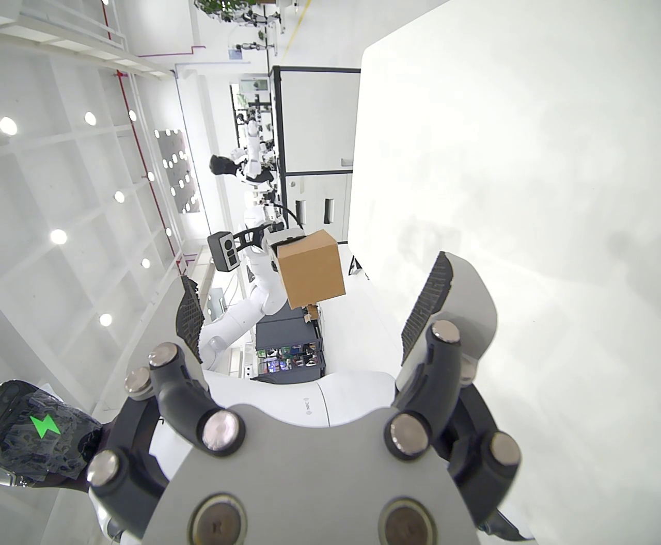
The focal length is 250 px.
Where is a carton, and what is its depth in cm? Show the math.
Location: (312, 268)
Edges: (282, 278), (340, 259)
Span in pixels = √((340 − 282)² + (278 − 259)²) = 61 px
True span ≈ 8.3 cm
Depth = focal length × true span ÷ span in pixels = 250 × 8.3 ÷ 61 = 34.0 cm
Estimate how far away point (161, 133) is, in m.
5.955
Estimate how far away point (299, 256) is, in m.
0.324
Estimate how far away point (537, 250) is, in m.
0.259
